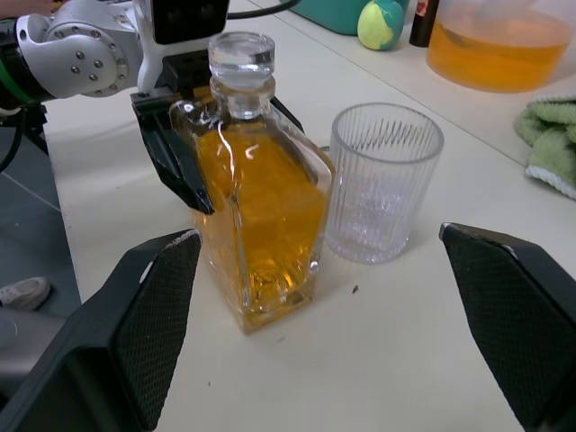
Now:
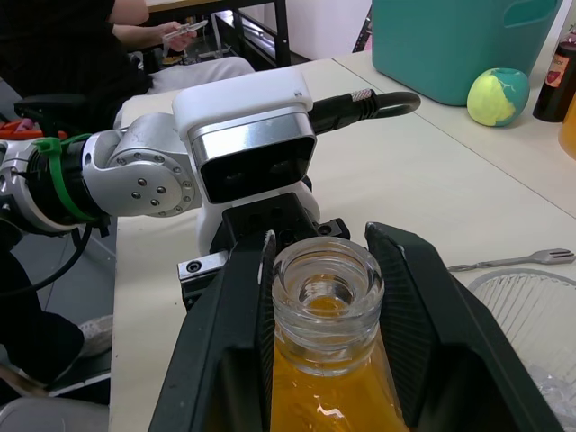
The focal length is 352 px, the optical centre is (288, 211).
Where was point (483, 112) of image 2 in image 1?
[370, 37]
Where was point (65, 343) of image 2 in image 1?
out of view
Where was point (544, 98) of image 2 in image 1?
[416, 28]
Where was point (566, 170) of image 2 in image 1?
[429, 81]
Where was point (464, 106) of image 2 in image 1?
[356, 34]
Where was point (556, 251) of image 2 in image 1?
hidden
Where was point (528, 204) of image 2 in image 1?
[401, 104]
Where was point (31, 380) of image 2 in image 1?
out of view
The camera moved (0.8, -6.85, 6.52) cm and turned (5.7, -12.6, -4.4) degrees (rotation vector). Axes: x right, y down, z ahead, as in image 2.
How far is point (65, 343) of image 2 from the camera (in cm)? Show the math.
Same point in image 1: out of view, so can't triangulate
Depth by eye ~ 94.9 cm
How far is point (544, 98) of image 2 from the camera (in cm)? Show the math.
Same point in image 1: (416, 28)
Lens distortion: too large to triangulate
Depth by eye ~ 41.7 cm
